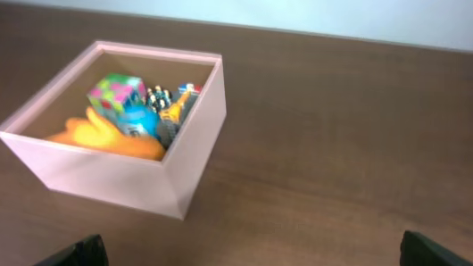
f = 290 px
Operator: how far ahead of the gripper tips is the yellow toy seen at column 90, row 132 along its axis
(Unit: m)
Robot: 0.247 m
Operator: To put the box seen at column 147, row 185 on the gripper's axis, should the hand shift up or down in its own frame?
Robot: down
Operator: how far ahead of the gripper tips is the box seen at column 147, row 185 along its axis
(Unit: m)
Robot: 0.184 m
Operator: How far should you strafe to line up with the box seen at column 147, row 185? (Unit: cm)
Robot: 10.3 cm left
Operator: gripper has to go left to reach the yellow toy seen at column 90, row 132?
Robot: yes
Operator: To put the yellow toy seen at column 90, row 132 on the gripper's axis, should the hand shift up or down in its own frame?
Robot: down
